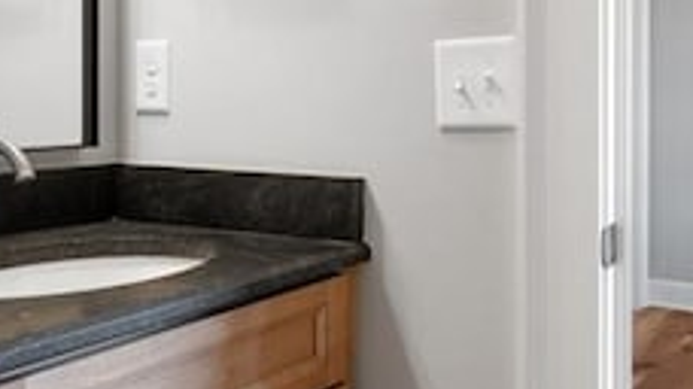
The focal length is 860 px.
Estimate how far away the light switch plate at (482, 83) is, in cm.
120.9
